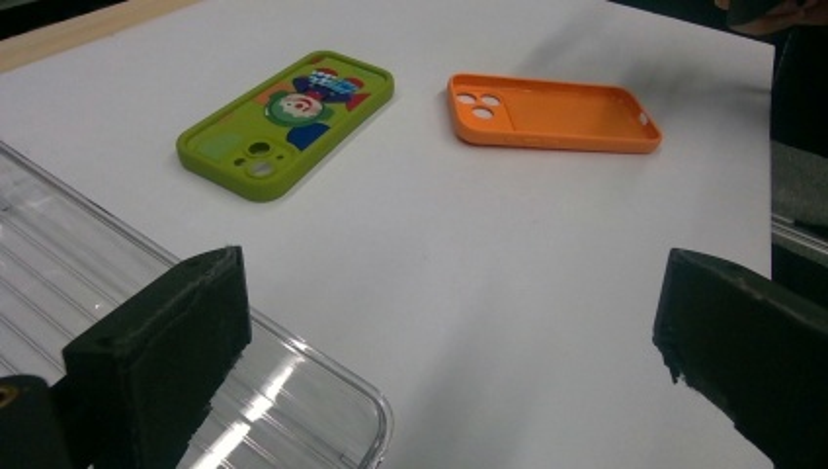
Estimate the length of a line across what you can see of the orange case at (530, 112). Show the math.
True size ≈ 15.7 cm
Endpoints: (450, 107), (652, 122)
Apparent size = √((652 - 450)² + (122 - 107)²) = 203 px
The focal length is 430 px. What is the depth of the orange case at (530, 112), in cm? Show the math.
Distance from the camera = focal length × true size / apparent size = 430 × 15.7 / 203 = 33.3 cm
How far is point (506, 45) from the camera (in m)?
0.398
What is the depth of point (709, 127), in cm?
34.0
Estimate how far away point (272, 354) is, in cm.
18.4
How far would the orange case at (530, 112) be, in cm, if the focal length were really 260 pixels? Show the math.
Distance from the camera = focal length × true size / apparent size = 260 × 15.7 / 203 = 20.1 cm
